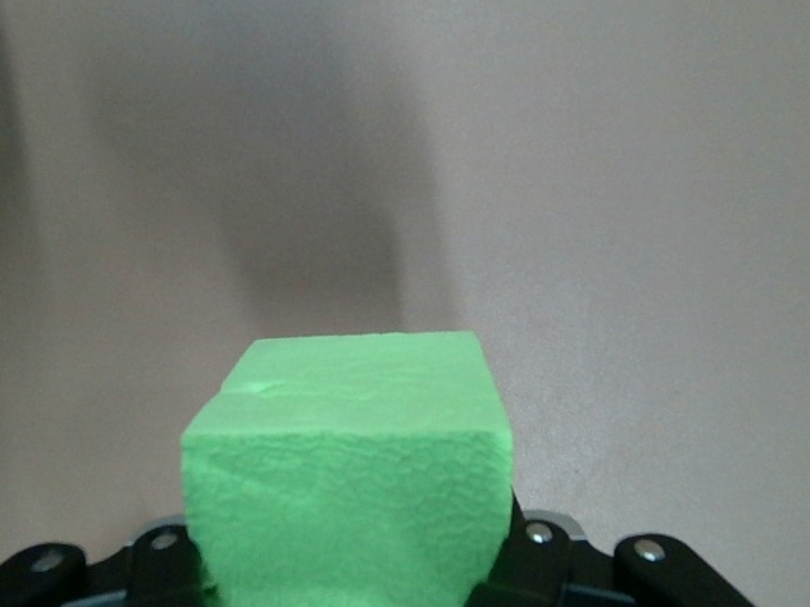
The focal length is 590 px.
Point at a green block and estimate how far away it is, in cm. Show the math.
Location: (347, 461)
Edges: (183, 478), (511, 478)
Size in pixels = 511 - 183 = 328 px
True size ≈ 6.1 cm
Depth = focal length × true size / size in pixels = 590 × 6.1 / 328 = 11.0 cm
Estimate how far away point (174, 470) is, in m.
0.268
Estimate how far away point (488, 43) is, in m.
0.256
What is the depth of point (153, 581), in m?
0.098
